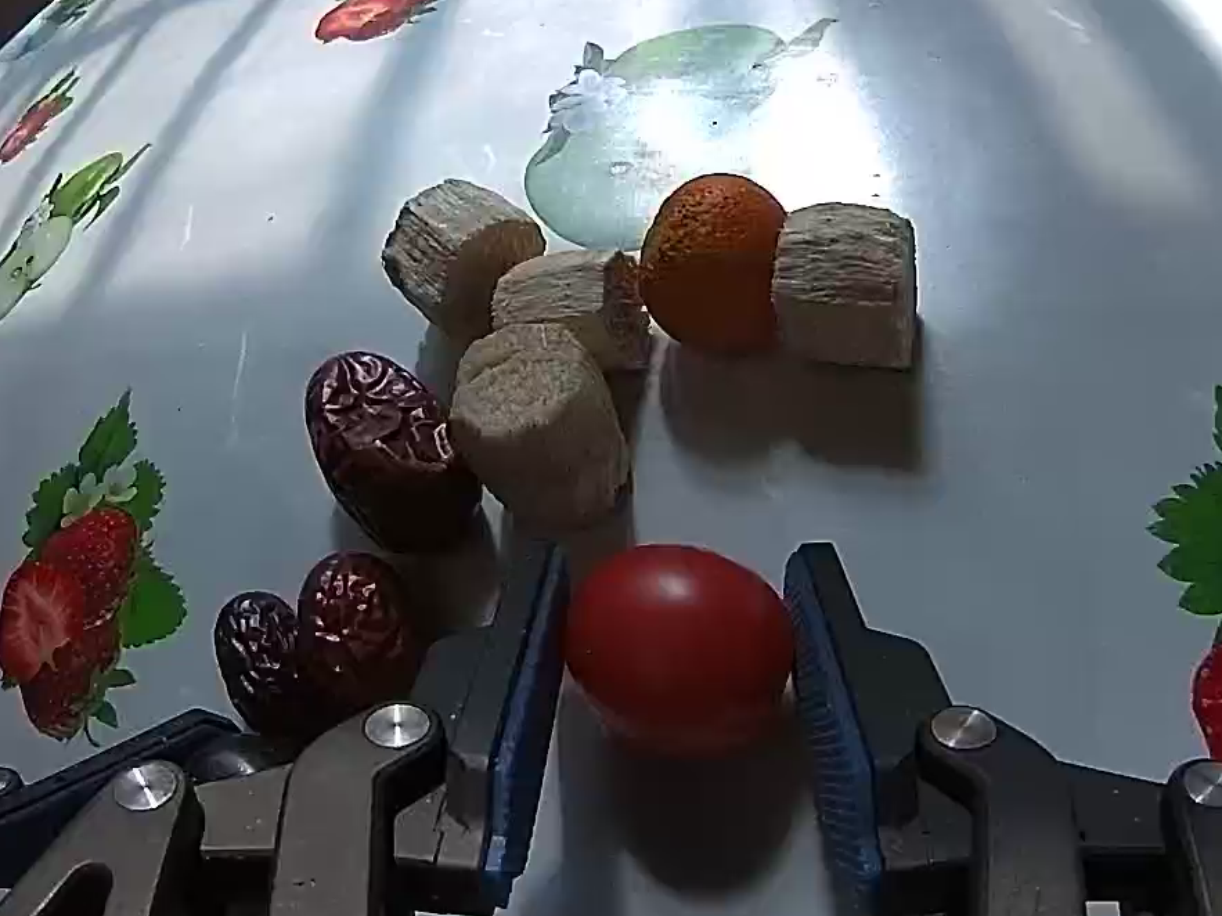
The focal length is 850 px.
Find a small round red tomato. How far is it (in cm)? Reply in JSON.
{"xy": [677, 639], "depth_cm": 10.3}
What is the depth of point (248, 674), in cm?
12.6
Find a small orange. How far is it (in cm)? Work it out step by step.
Position in the image: (707, 252)
Edges: (704, 348), (718, 174)
Size in the image = √((718 − 704)² + (348 − 174)²) = 175 px
Real size ≈ 3.1 cm
Distance = focal length × real size / size in the image = 850 × 3.1 / 175 = 15.1 cm
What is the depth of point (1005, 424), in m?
0.139
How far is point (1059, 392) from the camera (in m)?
0.140
